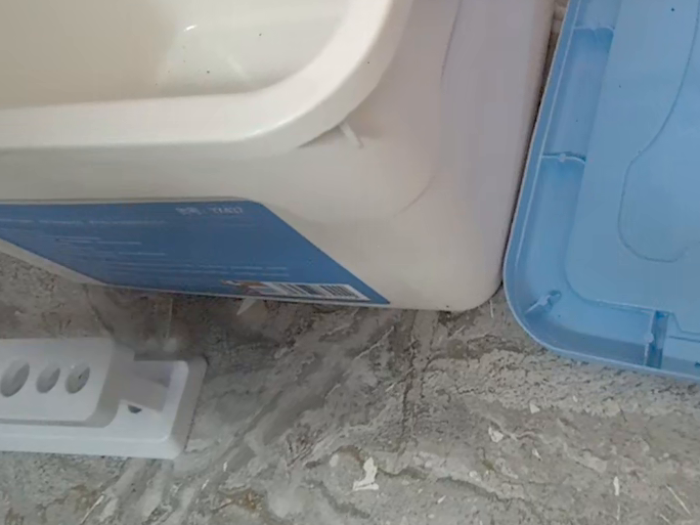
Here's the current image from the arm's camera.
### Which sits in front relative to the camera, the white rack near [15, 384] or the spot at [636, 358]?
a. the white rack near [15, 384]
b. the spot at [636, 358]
b.

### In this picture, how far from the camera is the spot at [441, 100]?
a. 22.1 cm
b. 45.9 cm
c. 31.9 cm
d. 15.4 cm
a.

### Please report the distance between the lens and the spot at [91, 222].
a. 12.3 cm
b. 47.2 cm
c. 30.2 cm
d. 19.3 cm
c.

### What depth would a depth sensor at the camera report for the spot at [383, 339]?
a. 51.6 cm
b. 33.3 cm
b.

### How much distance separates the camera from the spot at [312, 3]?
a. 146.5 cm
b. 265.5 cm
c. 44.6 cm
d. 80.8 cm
c.

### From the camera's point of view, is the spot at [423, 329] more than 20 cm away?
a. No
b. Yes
b.

